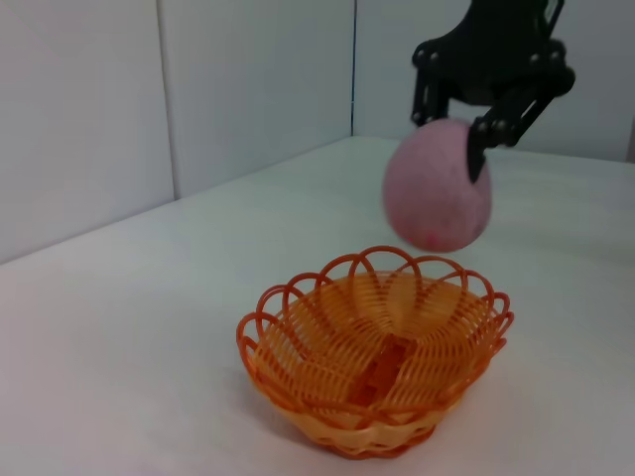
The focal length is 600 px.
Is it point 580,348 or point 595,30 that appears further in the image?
point 595,30

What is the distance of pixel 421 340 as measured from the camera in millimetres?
339

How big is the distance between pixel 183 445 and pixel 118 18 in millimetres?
357

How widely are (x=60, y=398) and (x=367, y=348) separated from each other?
0.547 ft

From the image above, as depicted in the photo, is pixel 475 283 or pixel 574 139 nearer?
pixel 475 283

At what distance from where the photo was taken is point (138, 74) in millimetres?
523

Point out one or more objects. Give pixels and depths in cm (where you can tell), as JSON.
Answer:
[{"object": "peach", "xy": [437, 193]}, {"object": "basket", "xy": [299, 338], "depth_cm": 34.1}]

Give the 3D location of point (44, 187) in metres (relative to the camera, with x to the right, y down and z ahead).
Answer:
(-0.207, -0.041, 0.473)

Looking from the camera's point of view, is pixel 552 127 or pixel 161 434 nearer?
pixel 161 434

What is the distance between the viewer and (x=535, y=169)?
708mm

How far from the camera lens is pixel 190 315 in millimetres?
398

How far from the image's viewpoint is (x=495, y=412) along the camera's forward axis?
0.310 metres

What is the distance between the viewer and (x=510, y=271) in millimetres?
456

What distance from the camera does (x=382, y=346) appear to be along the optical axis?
338 millimetres

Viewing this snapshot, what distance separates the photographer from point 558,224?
1.785ft

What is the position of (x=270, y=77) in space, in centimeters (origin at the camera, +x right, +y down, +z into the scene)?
(-4.5, -18.2, 67.6)

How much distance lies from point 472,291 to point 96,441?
0.257 meters

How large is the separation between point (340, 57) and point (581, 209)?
0.372 metres
